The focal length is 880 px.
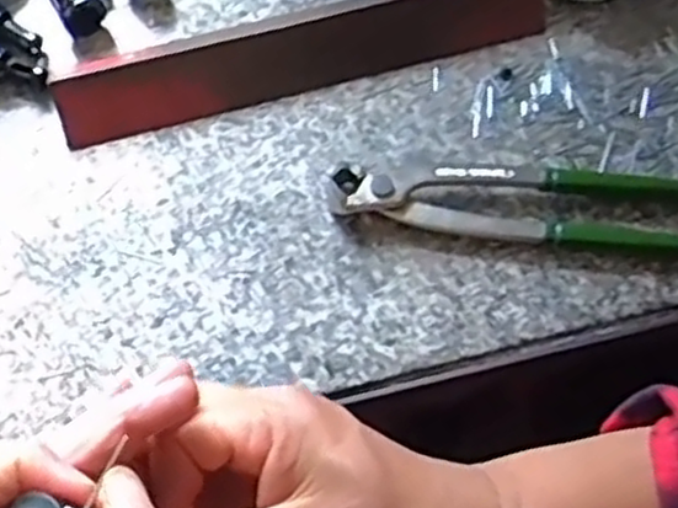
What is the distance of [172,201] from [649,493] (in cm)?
24.7

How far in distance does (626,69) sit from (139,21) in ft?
0.866

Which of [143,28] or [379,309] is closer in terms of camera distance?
[379,309]

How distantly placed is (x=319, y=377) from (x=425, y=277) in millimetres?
71

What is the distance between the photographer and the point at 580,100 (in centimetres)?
47.3

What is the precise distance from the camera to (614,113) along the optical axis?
0.473 m

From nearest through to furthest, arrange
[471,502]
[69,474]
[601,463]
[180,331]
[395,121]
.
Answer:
[69,474] < [471,502] < [601,463] < [180,331] < [395,121]

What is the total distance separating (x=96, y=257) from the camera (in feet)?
1.367

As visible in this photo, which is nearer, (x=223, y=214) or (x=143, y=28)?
(x=223, y=214)

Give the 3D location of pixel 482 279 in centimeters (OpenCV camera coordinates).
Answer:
(6.8, 1.2, 42.9)

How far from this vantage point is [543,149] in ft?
1.512

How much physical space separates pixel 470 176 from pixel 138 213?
6.43 inches

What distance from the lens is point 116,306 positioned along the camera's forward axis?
409mm

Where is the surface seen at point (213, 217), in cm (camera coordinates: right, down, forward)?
(-6.2, -1.8, 43.1)

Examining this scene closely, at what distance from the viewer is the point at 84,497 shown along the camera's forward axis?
0.229m

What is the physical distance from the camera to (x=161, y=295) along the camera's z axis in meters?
0.412

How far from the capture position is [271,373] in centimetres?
40.2

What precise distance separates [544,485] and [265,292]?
0.539ft

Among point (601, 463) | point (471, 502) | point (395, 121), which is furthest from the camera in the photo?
point (395, 121)

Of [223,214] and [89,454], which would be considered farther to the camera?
[223,214]

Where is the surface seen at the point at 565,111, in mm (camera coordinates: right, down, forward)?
(117, -75, 470)

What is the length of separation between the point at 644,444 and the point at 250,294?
182 mm

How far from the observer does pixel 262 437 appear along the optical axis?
27.8cm
